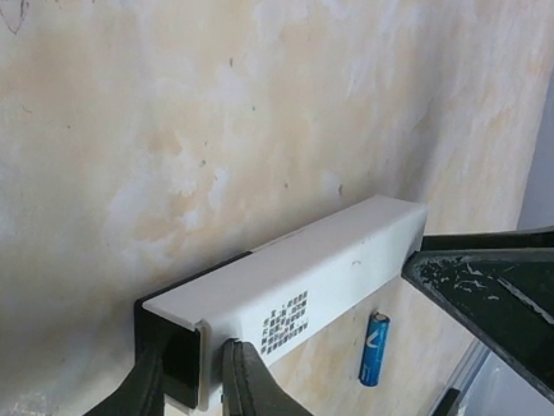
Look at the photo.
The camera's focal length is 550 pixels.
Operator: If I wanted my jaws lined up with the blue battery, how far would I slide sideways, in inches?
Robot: Right by 3.9 inches.
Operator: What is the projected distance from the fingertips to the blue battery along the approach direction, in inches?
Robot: 3.8 inches.
